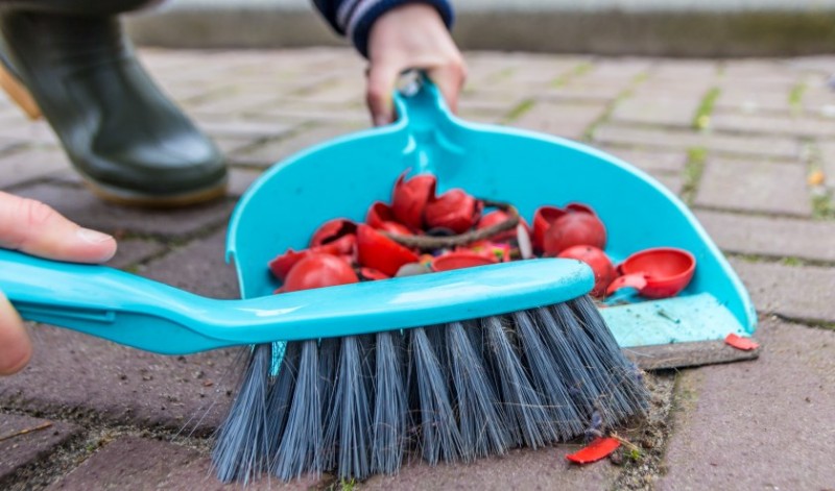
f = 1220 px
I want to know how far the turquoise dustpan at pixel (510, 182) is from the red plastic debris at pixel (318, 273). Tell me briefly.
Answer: Best guess: 13 cm.
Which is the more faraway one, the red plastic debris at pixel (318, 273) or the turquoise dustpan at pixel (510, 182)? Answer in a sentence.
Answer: The turquoise dustpan sits farther back.
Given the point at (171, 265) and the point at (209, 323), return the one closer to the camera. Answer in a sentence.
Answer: The closer one is the point at (209, 323).
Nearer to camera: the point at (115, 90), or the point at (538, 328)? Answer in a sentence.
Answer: The point at (538, 328) is nearer.
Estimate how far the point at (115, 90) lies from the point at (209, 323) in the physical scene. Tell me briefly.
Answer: Straight line: 30 cm.
